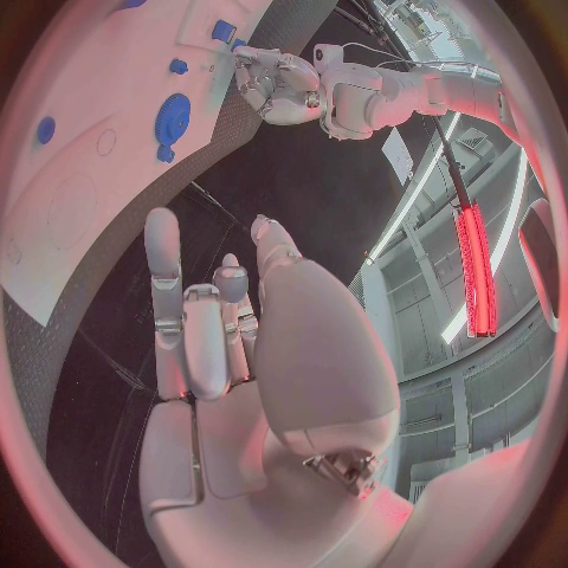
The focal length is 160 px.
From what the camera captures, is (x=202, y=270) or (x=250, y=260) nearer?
(x=202, y=270)

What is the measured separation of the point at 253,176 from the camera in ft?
2.861

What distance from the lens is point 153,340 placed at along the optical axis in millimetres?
544

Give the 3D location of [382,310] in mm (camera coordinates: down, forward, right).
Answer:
(335, 2175, 1633)

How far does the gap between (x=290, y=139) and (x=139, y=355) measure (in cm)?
116.1

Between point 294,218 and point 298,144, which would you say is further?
point 294,218

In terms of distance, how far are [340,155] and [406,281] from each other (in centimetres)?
260.6

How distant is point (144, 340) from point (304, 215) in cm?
102.4

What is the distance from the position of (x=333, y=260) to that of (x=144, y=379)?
48.26 inches

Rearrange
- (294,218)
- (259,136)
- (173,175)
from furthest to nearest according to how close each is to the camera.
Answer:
(294,218)
(259,136)
(173,175)

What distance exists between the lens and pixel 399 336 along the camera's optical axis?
223.3cm

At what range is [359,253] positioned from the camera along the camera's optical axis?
1.081 meters

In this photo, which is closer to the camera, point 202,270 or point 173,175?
point 173,175

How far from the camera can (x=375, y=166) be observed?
2.724 ft

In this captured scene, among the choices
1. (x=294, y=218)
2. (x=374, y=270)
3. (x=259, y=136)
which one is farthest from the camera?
(x=374, y=270)

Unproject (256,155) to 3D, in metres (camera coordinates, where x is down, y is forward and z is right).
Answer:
(-0.602, 0.818, -0.129)

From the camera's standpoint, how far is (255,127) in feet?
1.739

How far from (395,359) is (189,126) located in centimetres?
282.8

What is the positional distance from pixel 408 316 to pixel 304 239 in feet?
8.147

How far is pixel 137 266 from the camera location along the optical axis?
58.0 cm

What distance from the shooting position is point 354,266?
1.123 metres

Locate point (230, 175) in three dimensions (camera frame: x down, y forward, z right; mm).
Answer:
(-522, 855, -290)

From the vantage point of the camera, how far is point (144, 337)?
540mm
